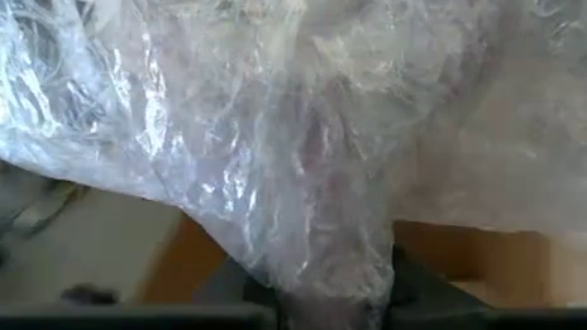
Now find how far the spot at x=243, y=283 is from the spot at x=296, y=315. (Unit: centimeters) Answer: 1 cm
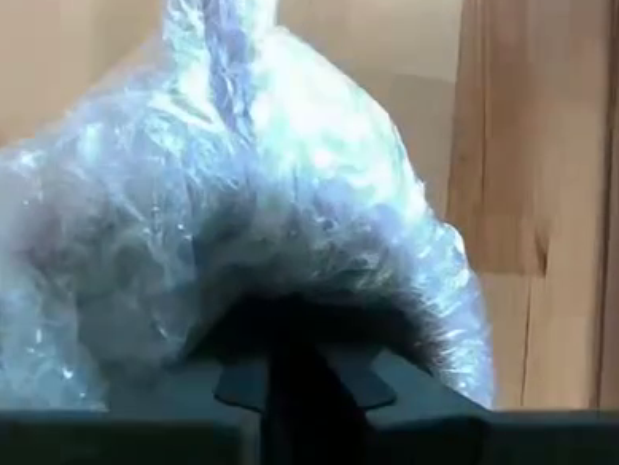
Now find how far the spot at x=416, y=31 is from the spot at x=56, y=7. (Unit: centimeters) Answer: 11 cm
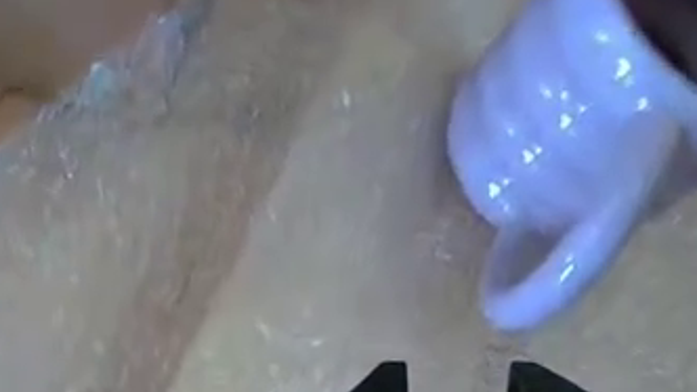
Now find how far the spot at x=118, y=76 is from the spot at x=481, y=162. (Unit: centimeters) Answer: 13 cm
